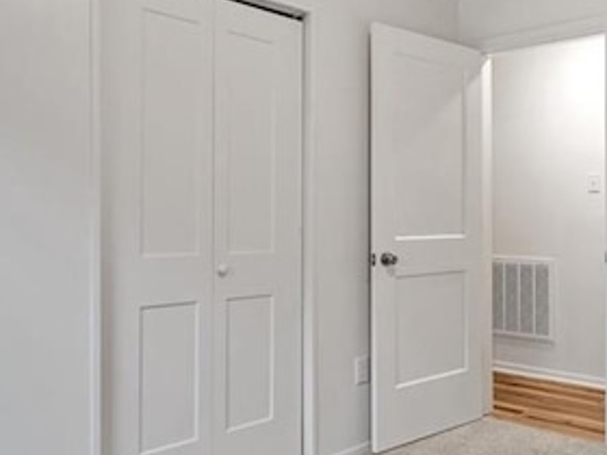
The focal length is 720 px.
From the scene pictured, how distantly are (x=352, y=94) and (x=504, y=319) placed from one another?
7.67 feet

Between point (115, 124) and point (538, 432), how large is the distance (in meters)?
2.43

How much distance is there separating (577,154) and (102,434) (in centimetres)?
327

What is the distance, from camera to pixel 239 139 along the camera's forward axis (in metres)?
2.92

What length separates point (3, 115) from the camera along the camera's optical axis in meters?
2.30

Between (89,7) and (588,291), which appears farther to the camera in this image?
(588,291)

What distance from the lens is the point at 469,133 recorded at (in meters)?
3.65

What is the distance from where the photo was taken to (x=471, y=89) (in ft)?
12.0

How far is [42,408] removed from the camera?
2.39m

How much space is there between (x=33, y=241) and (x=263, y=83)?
1.10 meters

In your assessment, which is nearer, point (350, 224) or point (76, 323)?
point (76, 323)

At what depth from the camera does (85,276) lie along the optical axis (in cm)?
246

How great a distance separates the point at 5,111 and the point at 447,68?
206 centimetres

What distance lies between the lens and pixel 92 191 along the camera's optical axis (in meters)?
2.47

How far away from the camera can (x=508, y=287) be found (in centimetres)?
483

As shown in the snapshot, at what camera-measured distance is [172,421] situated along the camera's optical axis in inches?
108

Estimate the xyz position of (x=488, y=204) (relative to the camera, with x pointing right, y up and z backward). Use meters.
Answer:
(1.01, 0.12, -3.78)

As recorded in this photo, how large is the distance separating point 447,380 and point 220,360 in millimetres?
1265

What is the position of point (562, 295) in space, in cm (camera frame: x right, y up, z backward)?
(172, -46, -455)

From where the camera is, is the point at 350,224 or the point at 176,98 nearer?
the point at 176,98

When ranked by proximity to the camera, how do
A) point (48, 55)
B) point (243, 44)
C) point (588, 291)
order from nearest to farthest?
1. point (48, 55)
2. point (243, 44)
3. point (588, 291)

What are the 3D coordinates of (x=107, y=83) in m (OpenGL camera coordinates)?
(-0.64, 0.49, -2.58)

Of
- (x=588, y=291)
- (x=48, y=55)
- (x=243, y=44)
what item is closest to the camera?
(x=48, y=55)
